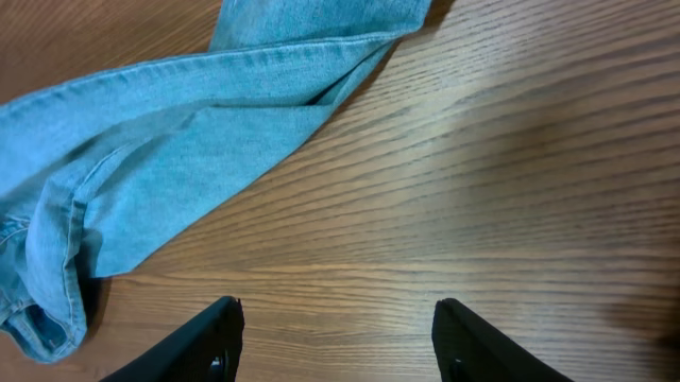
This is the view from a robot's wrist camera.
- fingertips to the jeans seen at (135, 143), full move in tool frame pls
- left 19.7 cm / down 2.6 cm / forward 24.8 cm
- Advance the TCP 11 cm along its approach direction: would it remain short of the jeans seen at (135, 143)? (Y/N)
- Y
